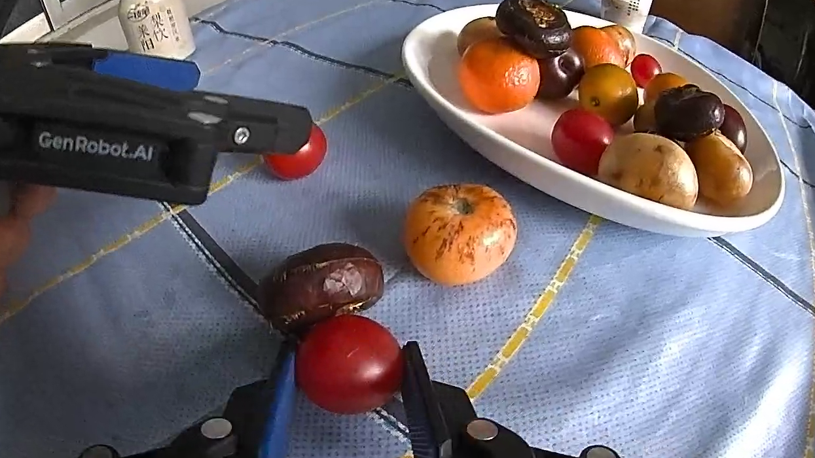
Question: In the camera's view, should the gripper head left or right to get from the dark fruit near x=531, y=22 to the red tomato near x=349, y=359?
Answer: Left.

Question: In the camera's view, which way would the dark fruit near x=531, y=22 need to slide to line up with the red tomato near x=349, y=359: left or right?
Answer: Left.

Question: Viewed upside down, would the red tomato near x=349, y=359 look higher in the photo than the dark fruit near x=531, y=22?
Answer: Yes.

